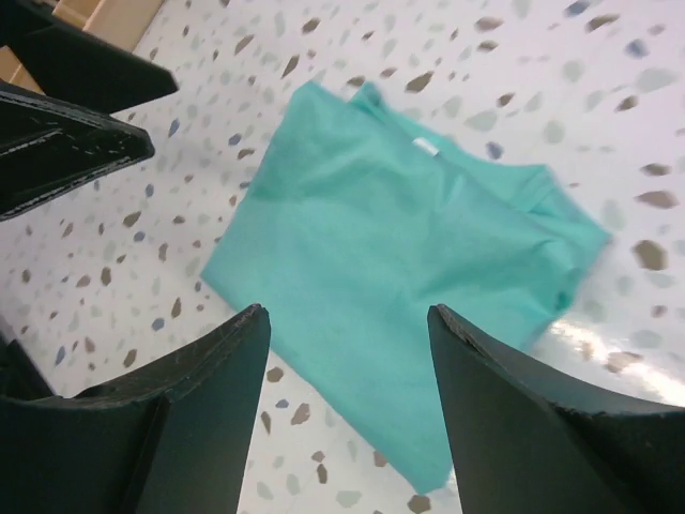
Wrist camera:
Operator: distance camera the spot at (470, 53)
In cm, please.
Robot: Approximately 34.4 cm.
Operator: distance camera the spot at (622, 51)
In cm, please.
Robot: Approximately 29.9 cm.
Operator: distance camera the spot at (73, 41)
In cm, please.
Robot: Approximately 24.2 cm.
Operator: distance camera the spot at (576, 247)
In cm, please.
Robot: Approximately 26.8 cm.
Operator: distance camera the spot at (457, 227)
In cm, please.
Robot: Approximately 28.0 cm.
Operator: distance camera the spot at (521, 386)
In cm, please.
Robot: Approximately 7.7 cm.
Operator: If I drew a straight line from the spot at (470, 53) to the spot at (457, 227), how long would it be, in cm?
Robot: Approximately 16.5 cm.
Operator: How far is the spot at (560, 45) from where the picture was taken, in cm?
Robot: Approximately 31.7 cm.
